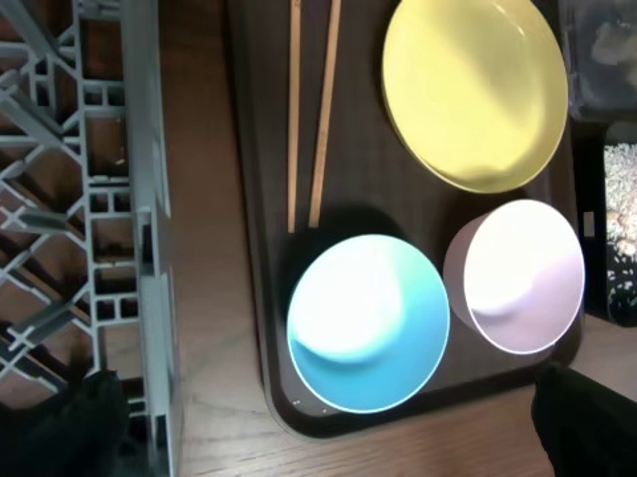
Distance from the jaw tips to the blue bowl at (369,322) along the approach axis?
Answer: Around 7.9 inches
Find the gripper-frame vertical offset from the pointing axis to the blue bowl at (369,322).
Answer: Down 5.2 inches
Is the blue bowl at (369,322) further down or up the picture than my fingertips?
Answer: Up
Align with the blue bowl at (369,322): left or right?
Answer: Right
